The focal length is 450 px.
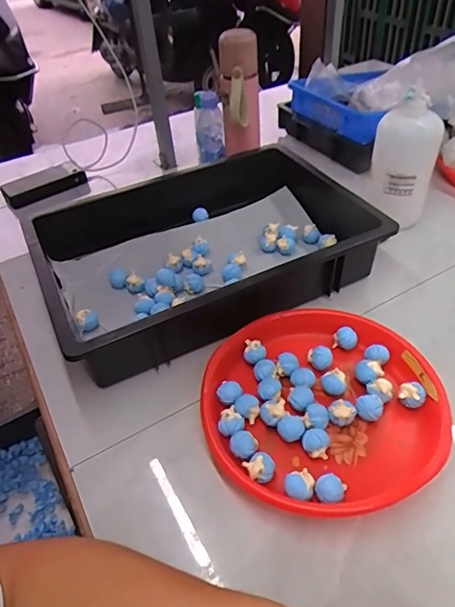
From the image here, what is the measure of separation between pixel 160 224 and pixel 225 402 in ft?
1.177

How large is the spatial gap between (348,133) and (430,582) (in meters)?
0.739

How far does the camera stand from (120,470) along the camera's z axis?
0.468m

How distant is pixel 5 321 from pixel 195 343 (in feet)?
4.439

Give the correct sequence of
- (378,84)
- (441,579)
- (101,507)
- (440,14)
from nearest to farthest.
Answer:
(441,579)
(101,507)
(378,84)
(440,14)

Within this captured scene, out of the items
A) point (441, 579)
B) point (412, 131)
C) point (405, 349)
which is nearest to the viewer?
point (441, 579)

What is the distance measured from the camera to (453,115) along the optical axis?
2.601ft

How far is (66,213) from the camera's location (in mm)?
655

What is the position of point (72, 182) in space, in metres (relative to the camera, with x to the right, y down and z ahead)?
(-0.304, -0.236, 0.876)

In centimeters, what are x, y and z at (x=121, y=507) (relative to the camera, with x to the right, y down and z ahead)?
(-10.5, 20.2, 44.3)

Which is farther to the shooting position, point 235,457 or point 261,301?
point 261,301

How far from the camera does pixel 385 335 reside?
0.536m

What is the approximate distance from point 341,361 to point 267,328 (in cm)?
9.9

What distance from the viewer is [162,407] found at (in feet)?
1.711

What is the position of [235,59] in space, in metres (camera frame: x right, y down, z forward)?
(0.013, -0.389, 0.713)

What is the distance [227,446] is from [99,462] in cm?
13.8

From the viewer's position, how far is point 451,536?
0.398 m

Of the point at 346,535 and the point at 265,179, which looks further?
the point at 265,179

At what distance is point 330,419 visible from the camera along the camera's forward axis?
47.5 centimetres

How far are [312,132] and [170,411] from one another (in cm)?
68.6

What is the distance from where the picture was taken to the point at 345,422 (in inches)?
18.57

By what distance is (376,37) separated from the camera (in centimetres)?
223.5

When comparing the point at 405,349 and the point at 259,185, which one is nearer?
the point at 405,349
